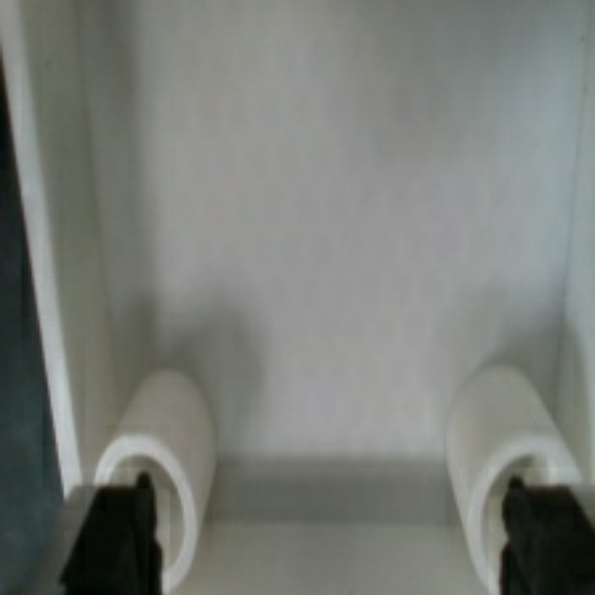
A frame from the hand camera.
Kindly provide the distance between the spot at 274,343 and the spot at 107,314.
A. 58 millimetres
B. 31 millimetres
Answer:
A
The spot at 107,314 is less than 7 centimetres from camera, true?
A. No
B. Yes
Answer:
A
